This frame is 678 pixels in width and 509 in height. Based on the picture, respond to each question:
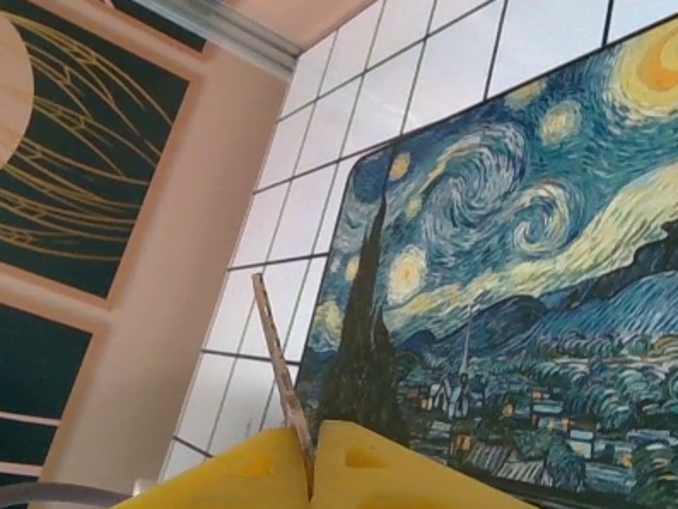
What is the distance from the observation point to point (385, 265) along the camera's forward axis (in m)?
0.357

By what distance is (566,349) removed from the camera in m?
0.239

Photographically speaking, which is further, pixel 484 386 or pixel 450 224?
pixel 450 224

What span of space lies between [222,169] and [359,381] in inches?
23.89

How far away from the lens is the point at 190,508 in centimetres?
7.1

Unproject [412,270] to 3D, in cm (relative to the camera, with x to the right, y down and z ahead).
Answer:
(3.5, 0.8, 33.4)

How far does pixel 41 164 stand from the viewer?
2.559 ft

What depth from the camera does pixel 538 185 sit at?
28.1cm

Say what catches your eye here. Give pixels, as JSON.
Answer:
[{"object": "key", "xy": [280, 366]}]

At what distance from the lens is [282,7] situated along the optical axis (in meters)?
0.854

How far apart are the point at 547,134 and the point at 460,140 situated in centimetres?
5.9

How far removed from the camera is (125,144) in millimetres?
833

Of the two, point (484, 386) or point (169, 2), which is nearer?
point (484, 386)

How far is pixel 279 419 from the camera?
57.2cm

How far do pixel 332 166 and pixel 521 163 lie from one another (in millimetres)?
387

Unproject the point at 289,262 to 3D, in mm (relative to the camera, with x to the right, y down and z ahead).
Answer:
(-50, 7, 670)

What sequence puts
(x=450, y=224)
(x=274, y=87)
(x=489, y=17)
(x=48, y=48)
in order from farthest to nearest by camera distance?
(x=274, y=87) → (x=48, y=48) → (x=489, y=17) → (x=450, y=224)

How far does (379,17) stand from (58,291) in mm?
481
